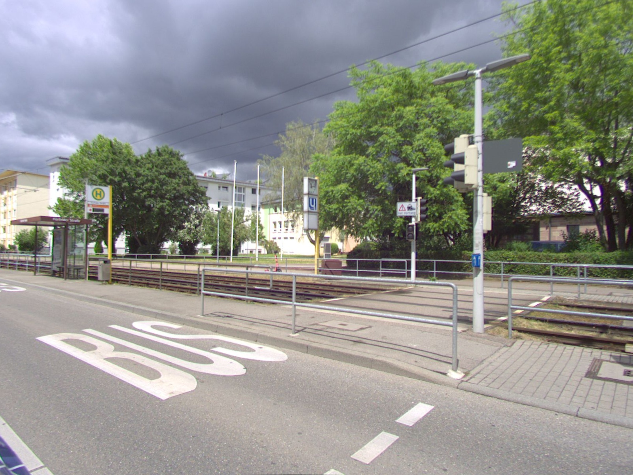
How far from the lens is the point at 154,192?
37078 mm

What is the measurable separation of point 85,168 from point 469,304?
40.6 metres

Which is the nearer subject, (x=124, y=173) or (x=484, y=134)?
(x=484, y=134)

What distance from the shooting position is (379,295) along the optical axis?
453 inches

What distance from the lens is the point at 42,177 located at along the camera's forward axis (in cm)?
6913

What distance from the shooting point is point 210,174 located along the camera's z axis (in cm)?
6597

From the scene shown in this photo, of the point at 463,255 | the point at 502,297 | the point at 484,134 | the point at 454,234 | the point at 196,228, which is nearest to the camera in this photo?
the point at 484,134

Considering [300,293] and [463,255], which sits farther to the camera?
[463,255]

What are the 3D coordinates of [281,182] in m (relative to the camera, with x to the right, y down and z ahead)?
(-3.90, -5.91, 43.39)

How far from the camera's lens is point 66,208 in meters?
36.5

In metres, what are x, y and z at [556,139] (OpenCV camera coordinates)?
(9.32, -3.72, 15.86)

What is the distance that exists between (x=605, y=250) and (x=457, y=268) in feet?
18.5

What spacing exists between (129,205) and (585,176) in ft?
113

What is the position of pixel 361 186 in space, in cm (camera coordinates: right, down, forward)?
(255, -280, 2259)

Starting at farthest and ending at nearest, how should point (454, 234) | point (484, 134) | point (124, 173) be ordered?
point (124, 173), point (454, 234), point (484, 134)

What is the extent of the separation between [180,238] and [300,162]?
14420 mm

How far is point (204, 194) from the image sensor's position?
40.5m

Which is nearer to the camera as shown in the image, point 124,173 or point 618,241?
point 618,241

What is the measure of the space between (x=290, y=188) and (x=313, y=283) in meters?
27.8

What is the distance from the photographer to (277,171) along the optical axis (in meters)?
43.4

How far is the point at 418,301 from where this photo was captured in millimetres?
10355

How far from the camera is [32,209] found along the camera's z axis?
2681 inches

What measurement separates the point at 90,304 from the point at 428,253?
46.8 ft
